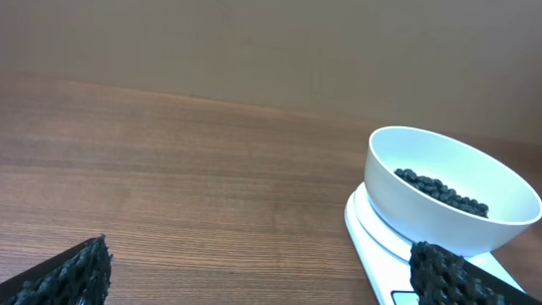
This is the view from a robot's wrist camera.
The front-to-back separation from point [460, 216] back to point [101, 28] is 26 cm.
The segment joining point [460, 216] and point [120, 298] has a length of 28 cm.
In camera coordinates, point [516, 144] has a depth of 71 cm.
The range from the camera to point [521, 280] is 36 cm.
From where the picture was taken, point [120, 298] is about 25 cm away.
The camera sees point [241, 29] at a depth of 54 cm.
